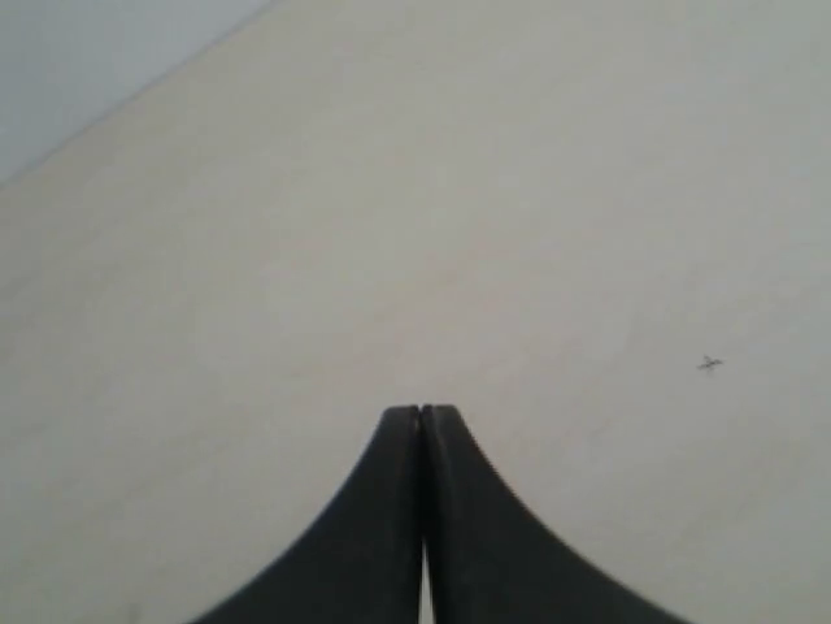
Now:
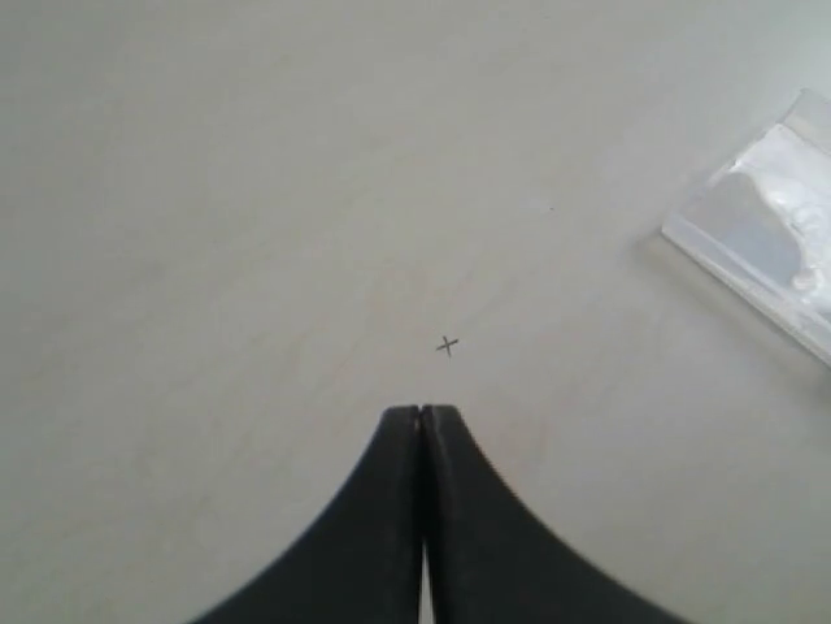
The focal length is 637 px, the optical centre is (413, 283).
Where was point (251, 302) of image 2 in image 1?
[529, 314]
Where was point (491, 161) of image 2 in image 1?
[771, 180]
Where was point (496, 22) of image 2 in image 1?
[788, 20]
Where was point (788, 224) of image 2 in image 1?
out of view
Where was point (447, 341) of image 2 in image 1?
[709, 360]
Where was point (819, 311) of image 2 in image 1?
out of view
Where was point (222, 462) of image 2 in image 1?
[508, 447]
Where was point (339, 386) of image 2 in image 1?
[605, 396]
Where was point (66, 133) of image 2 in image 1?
[384, 160]
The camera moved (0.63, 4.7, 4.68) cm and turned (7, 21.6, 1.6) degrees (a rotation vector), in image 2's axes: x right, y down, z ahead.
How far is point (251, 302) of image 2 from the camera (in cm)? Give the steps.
Same point in image 1: (529, 314)
Lens distortion: small
Corrected for the turn = (529, 314) rotated by (-7, -21.6, -1.6) degrees = (288, 394)
Disparity in y = 394 − 302 = 92 px
Pixels from centre = 394 − 283 = 111 px
Depth = (focal length × move down − pixels from centre × move ahead) / disparity = (637 × 4.7 − 111 × 4.68) / 92 = (2993.9 − 519.48) / 92 = 2474.42 / 92 = 26.9 cm
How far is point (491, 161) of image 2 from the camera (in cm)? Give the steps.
Same point in image 1: (771, 180)
Lens distortion: small
Corrected for the turn = (771, 180) rotated by (-7, -21.6, -1.6) degrees = (496, 261)
Disparity in y = 261 − 161 = 100 px
Pixels from centre = 261 − 283 = -22 px
Depth = (focal length × move down − pixels from centre × move ahead) / disparity = (637 × 4.7 − (-22) × 4.68) / 100 = (2993.9 − (-102.96)) / 100 = 3096.86 / 100 = 31.0 cm
